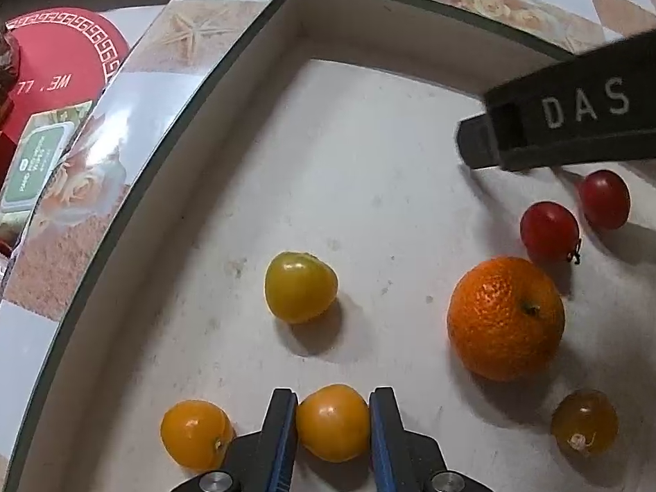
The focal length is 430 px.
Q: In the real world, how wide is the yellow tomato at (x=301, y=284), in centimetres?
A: 2.2 cm
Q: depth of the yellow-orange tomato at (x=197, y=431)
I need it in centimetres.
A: 11.2 cm
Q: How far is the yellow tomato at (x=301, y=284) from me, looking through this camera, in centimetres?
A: 12.4 cm
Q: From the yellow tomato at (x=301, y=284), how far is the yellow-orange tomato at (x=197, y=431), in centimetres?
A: 5.2 cm
